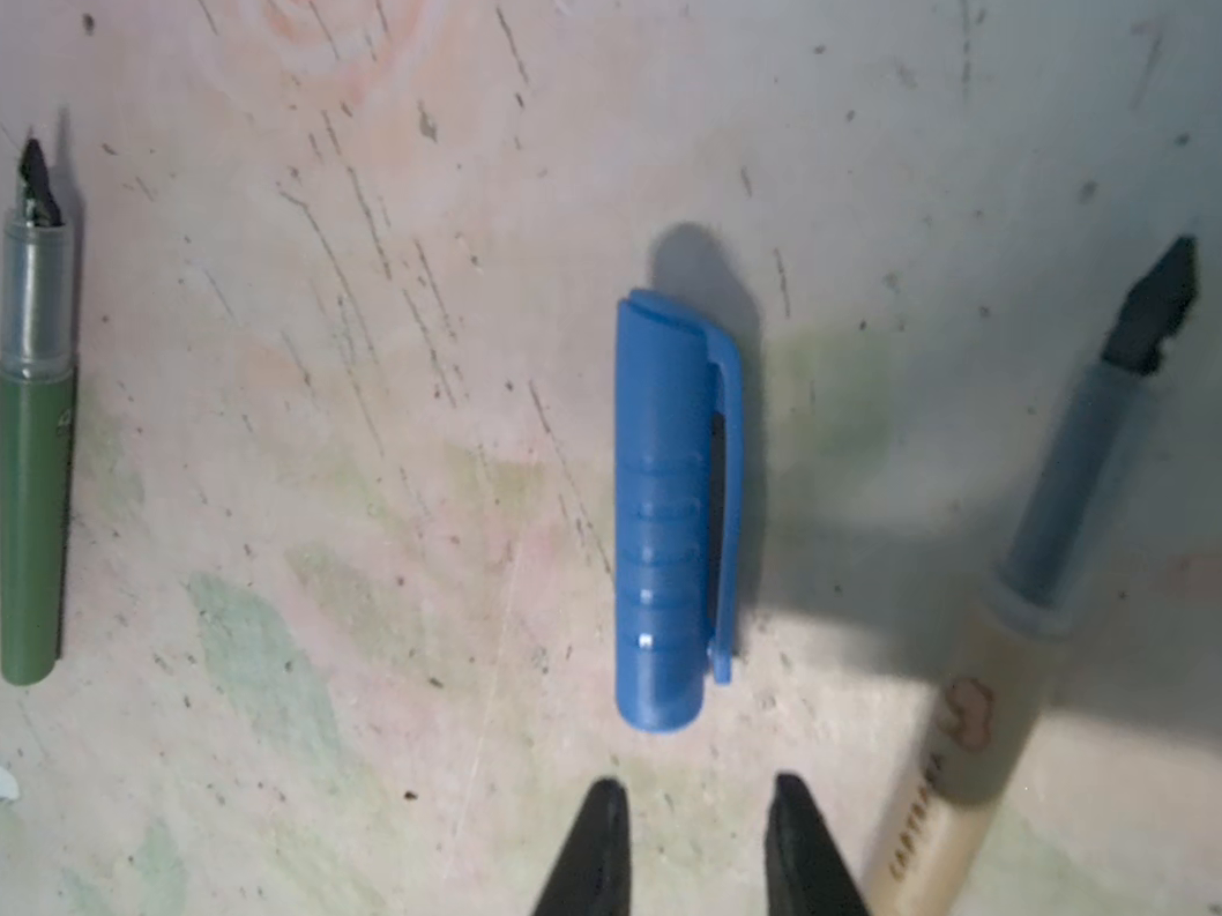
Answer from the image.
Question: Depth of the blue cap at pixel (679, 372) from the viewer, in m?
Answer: The distance between the lens and the blue cap at pixel (679, 372) is 0.103m.

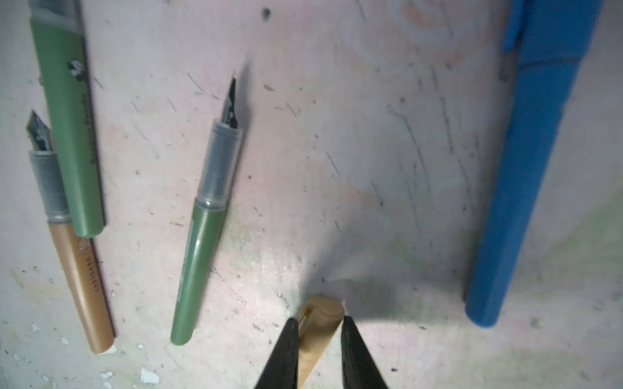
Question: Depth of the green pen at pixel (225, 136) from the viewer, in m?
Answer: The distance between the lens and the green pen at pixel (225, 136) is 0.076m.

